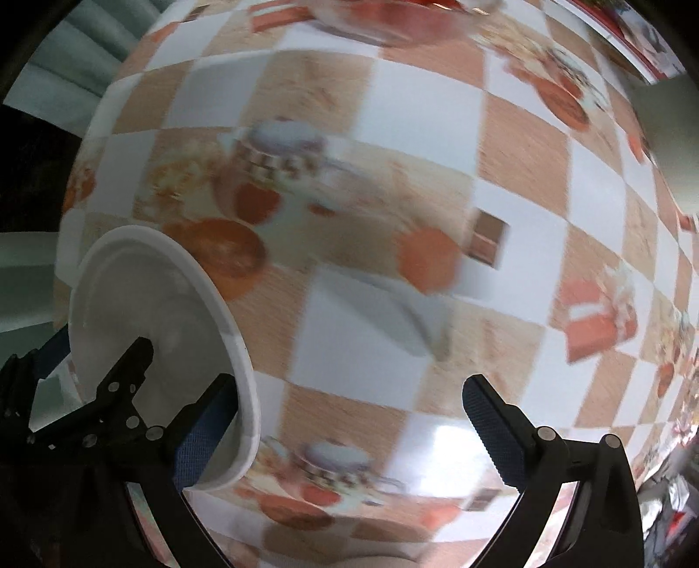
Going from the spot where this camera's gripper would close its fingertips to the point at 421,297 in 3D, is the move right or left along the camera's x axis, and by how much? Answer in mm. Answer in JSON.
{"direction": "right", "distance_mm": 38}

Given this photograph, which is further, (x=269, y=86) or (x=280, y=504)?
(x=280, y=504)

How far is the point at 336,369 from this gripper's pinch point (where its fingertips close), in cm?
2.1

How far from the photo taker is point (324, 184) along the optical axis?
13.8 cm

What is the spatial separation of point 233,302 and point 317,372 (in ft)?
0.21

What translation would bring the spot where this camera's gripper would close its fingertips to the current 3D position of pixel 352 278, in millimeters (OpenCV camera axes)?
(0, -44, 14)

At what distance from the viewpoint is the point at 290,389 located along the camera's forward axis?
14.9 cm

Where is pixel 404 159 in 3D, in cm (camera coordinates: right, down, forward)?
(3.1, -7.4, 13.5)

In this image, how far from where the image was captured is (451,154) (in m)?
0.13

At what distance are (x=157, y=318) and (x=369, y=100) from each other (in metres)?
0.19

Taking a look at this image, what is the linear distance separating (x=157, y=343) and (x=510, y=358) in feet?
0.76

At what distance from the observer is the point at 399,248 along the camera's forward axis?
0.460 feet

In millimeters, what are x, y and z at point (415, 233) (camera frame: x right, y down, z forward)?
(35, -32, 139)

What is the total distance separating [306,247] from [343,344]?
57mm

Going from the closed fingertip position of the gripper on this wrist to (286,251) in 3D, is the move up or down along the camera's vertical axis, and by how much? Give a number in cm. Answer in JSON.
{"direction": "up", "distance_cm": 5.9}

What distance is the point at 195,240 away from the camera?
14.3 centimetres

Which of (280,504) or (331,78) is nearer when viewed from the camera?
(331,78)

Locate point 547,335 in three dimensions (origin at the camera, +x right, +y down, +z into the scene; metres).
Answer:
(0.131, 0.029, 0.141)

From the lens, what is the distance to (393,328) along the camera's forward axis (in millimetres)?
145

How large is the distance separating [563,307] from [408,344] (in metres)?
0.11

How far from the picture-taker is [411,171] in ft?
0.44

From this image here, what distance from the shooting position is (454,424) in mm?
149

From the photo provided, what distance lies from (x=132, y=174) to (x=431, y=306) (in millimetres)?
234

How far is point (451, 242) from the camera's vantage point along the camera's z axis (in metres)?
0.14
